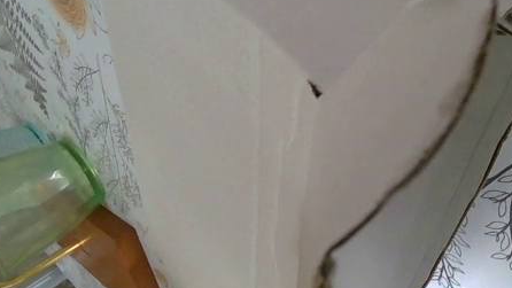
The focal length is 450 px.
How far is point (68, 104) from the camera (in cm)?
32.0
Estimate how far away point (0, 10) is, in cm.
31.6
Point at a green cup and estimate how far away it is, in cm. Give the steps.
Position in the image: (17, 201)
Edge pixels: (0, 159), (58, 239)
Span in the image = √((58 - 0)² + (239 - 159)²) = 99 px
True span ≈ 7.1 cm
Distance from the camera = focal length × true span / span in the image = 450 × 7.1 / 99 = 32.3 cm
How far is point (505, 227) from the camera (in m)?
0.127
